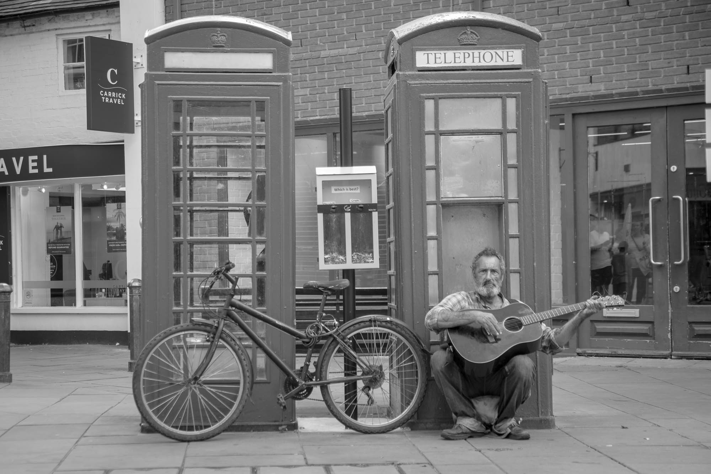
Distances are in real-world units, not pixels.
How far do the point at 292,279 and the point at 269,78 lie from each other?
4.62 feet

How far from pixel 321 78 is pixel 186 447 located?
6.56 meters

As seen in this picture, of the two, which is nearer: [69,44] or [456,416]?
[456,416]

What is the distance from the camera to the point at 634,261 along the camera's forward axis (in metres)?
9.95

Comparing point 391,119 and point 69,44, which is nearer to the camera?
point 391,119

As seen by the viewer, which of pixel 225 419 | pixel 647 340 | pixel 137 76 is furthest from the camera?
pixel 137 76

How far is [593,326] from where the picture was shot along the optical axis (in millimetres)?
10047

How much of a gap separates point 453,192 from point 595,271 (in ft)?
15.4

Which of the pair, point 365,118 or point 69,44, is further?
point 69,44

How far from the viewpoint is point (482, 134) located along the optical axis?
19.7 feet

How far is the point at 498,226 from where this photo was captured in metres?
6.09

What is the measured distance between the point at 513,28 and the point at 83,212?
8.72 m

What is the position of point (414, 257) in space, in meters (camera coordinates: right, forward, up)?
(0.41, 5.93, -0.15)

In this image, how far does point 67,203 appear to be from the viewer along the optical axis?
12.9m

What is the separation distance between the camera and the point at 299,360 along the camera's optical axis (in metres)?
8.69

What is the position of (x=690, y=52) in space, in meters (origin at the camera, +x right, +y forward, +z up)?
(3.81, 9.60, 2.10)

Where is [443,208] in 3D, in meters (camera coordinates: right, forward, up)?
(0.63, 6.09, 0.21)

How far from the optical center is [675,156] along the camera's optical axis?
9.71 m

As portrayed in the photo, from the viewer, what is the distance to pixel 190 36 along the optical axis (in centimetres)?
584

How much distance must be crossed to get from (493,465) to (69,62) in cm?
1007

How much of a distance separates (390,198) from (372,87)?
462cm

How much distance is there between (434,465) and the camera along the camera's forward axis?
482cm

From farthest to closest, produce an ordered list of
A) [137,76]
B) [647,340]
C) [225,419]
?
[137,76]
[647,340]
[225,419]
